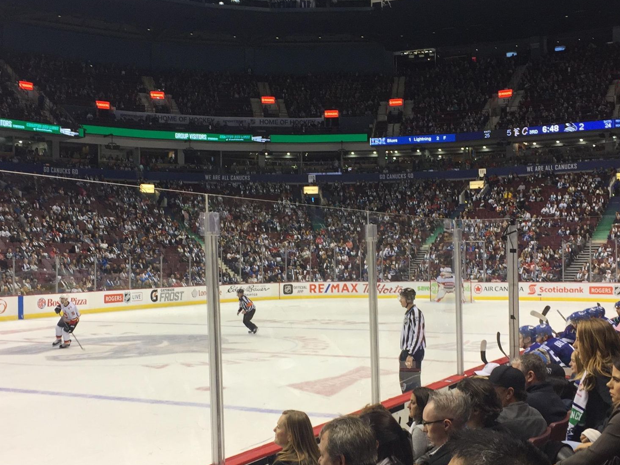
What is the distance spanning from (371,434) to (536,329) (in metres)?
6.22

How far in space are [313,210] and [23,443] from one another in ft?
10.4

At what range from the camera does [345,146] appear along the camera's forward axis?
44.5 meters

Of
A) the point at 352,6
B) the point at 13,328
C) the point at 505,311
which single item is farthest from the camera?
the point at 352,6

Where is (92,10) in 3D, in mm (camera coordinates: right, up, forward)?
(-11332, 11516, 36767)

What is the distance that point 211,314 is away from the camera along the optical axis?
4.96m

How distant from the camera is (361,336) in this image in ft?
23.4

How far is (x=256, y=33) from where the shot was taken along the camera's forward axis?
42.1 meters

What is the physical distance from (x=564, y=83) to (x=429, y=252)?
3622cm

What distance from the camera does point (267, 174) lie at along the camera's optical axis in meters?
43.3

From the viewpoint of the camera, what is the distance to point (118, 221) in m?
4.92

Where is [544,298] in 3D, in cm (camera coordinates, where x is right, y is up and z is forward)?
(486, -138, 1455)

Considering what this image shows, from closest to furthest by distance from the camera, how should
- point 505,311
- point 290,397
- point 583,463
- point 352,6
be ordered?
point 583,463, point 290,397, point 505,311, point 352,6

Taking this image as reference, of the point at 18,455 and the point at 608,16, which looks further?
the point at 608,16

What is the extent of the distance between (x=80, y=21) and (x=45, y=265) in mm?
39383

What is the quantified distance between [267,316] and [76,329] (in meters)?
1.76

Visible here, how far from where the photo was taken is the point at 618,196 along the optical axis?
32584mm

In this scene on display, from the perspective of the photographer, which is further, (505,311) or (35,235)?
(505,311)

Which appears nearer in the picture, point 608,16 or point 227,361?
point 227,361

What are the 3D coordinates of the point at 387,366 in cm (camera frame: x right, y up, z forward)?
(83, -143, 745)

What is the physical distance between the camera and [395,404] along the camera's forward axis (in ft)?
23.3

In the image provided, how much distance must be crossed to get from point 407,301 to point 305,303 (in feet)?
6.43

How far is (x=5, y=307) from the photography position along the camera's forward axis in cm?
451
